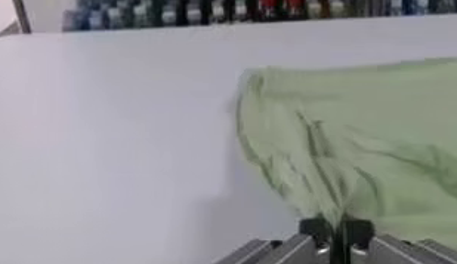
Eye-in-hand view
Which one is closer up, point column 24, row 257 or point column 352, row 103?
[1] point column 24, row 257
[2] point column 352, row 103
1
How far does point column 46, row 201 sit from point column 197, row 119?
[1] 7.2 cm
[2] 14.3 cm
2
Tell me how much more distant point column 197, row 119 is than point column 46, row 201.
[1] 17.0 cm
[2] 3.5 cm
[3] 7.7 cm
3
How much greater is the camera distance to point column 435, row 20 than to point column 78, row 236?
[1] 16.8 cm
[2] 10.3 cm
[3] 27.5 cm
3
